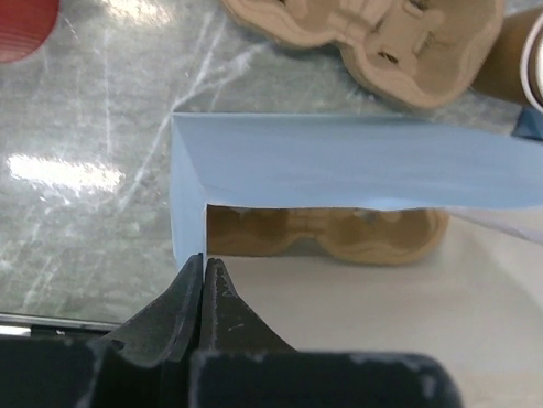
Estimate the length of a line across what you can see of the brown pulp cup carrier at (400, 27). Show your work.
Physical size ~ 18.7 cm
Edges: (249, 27), (500, 27)
Size in the image = 500 - 249 = 251 px
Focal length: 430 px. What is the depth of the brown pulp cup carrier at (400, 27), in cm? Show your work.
Distance from the camera = focal length * physical size / size in the image = 430 * 18.7 / 251 = 32.0 cm
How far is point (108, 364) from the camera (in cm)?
3.8
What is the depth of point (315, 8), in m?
0.324
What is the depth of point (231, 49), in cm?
35.9
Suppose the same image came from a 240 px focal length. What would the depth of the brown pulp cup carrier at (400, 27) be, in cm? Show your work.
Distance from the camera = focal length * physical size / size in the image = 240 * 18.7 / 251 = 17.9 cm
